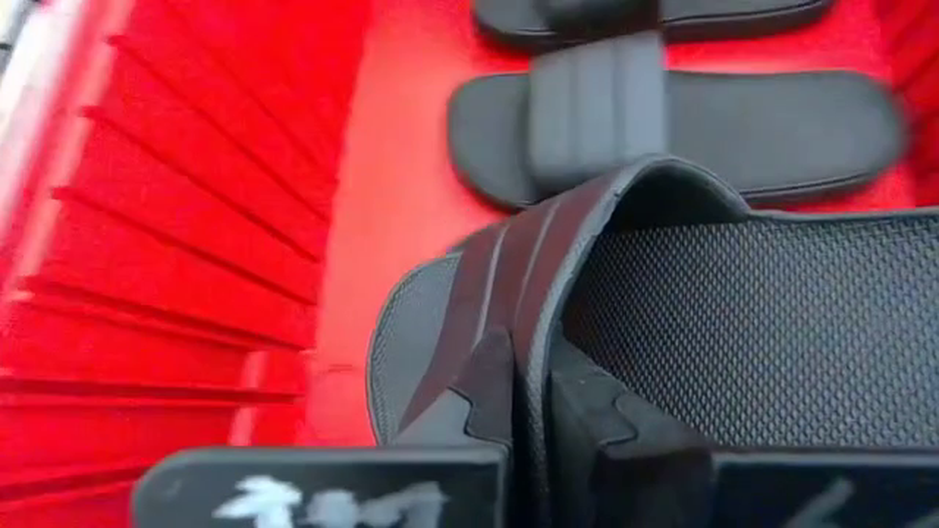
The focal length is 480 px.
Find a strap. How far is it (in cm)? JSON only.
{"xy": [597, 81], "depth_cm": 31.0}
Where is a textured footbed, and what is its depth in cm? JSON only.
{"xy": [797, 134], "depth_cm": 30.4}
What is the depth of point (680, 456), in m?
0.041
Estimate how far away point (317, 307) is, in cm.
34.3
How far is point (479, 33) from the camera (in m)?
0.410
